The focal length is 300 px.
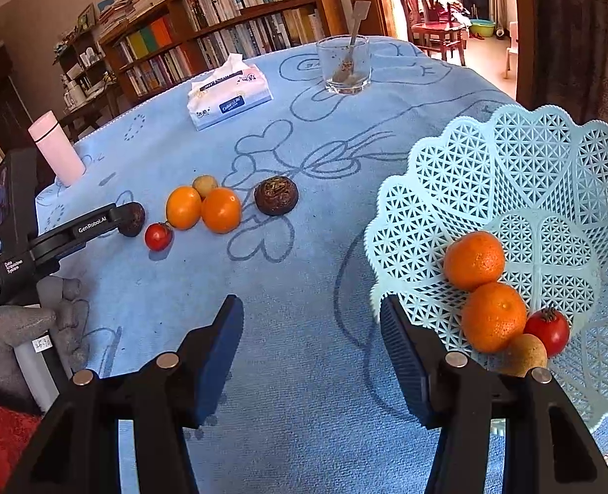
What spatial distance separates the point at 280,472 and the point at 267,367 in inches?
2.70

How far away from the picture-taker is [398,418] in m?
0.137

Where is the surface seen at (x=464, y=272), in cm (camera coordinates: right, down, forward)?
(9.1, 1.6, 15.4)

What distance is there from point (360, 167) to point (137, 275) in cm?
24.0

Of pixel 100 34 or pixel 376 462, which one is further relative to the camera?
pixel 100 34

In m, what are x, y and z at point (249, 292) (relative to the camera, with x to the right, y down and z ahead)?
(-0.040, 0.034, 0.219)

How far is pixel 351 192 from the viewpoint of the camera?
0.839 feet

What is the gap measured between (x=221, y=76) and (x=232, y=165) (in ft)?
0.645

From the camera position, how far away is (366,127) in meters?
0.311

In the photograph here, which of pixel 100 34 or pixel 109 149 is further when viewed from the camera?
pixel 100 34

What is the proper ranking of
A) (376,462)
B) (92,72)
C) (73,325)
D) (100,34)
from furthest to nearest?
(92,72)
(100,34)
(73,325)
(376,462)

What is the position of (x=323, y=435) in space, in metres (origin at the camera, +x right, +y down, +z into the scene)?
(0.010, 0.102, 0.141)

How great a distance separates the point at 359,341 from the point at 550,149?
0.646ft

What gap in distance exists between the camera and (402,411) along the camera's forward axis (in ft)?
0.456

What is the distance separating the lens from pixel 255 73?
1.319ft

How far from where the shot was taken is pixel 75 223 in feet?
0.613

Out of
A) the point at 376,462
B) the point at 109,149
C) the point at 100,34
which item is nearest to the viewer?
the point at 376,462

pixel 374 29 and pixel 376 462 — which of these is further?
pixel 374 29

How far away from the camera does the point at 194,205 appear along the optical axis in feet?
0.900

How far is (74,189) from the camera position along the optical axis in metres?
0.430

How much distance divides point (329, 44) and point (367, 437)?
17.86 inches

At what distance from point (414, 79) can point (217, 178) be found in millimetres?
294

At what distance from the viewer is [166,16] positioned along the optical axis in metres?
1.214
